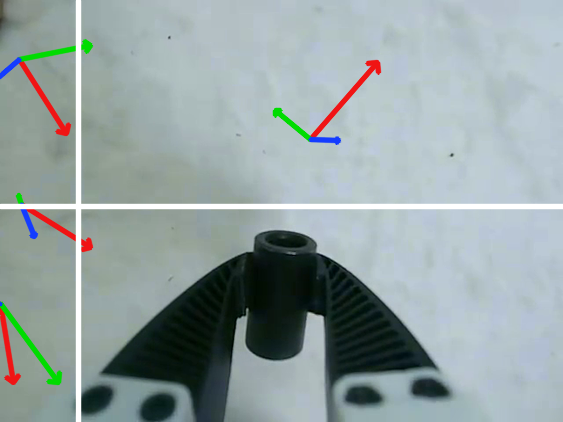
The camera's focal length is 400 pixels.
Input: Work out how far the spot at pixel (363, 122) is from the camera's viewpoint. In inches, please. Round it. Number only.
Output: 5
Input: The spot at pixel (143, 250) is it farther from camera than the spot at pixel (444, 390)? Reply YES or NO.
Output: YES
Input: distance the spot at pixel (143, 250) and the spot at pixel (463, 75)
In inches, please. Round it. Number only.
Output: 5
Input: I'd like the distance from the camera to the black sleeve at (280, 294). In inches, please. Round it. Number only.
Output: 5
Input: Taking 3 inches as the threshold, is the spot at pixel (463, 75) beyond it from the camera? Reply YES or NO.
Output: YES
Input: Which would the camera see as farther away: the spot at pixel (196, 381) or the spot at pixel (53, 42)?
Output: spot at pixel (53, 42)
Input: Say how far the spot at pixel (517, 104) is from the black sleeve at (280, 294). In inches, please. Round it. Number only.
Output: 4
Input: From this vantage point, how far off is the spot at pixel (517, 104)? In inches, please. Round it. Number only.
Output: 5
